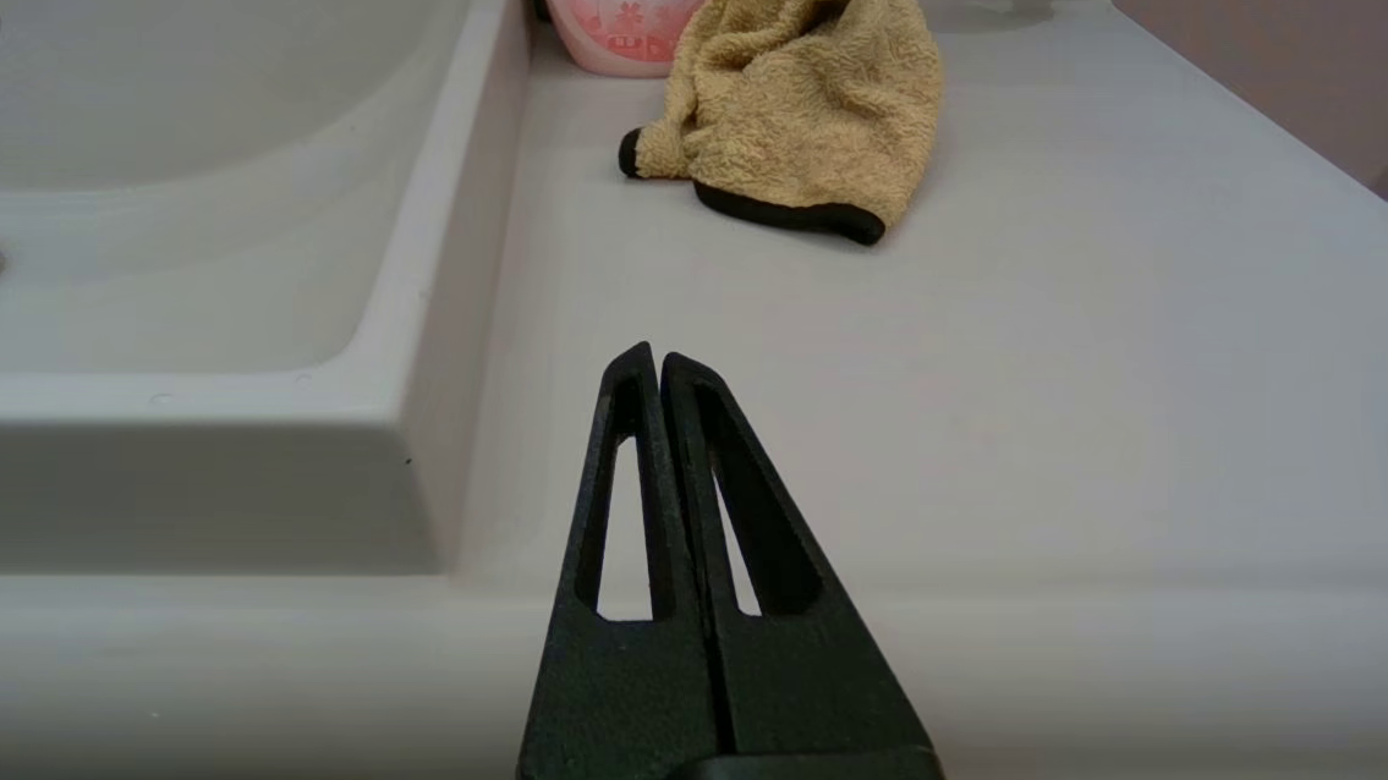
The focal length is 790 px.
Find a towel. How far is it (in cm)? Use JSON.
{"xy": [804, 88], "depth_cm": 32.6}
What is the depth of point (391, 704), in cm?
18.0
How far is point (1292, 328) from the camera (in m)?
0.272
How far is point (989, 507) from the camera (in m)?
0.221
